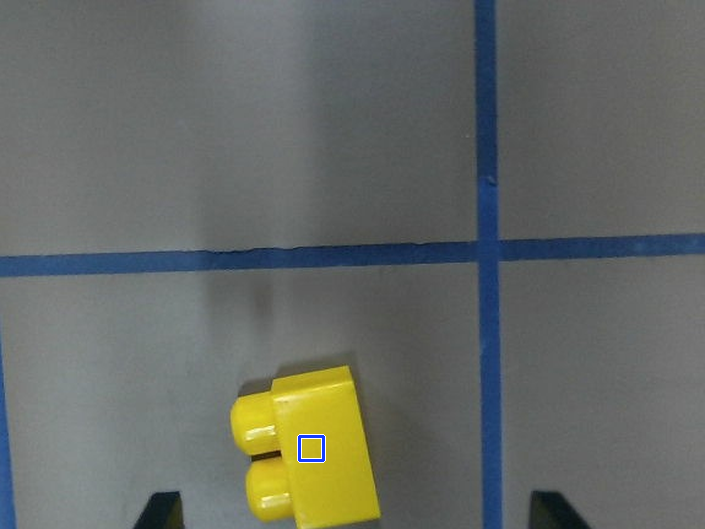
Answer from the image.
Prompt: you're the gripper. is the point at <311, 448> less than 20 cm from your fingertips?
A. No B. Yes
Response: B. Yes

